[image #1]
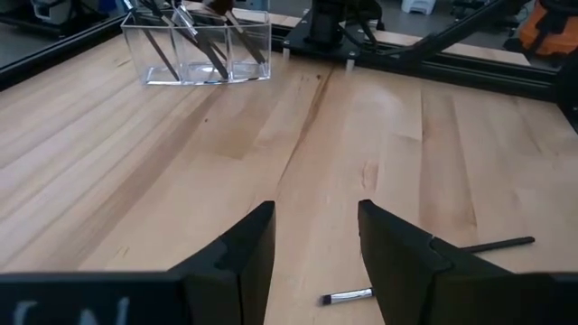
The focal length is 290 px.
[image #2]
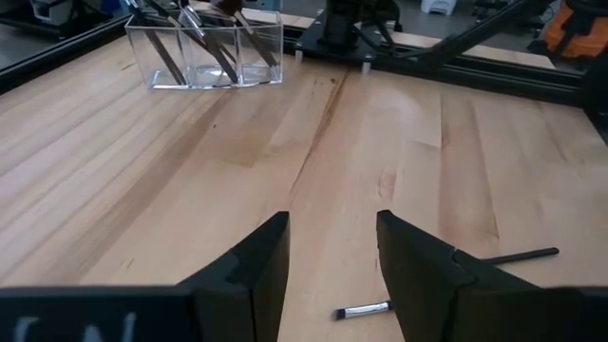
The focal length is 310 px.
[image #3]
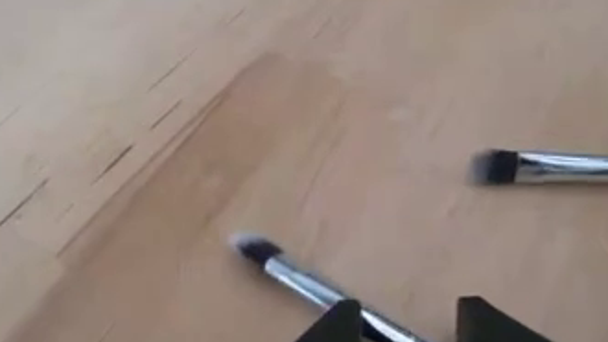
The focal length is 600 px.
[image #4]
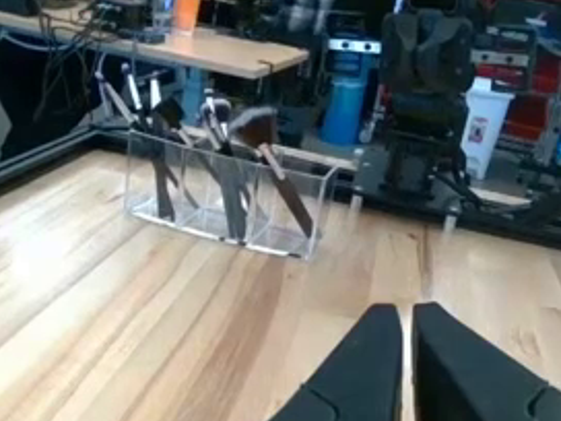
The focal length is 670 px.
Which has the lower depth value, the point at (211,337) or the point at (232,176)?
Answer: point at (211,337)
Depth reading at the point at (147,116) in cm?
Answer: 63.8
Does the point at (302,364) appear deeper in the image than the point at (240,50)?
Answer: no
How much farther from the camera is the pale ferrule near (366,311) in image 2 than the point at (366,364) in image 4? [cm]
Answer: 13.0
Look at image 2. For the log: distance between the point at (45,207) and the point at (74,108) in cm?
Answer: 15.9
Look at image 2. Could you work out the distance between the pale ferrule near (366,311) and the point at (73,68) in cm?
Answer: 49.9
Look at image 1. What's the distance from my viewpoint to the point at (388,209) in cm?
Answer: 27.1
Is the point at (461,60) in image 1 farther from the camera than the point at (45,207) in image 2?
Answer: yes
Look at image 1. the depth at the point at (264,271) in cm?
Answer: 8.4
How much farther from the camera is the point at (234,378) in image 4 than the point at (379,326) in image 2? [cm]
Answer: 21.1
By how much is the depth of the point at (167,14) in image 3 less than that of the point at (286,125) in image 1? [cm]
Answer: 21.3
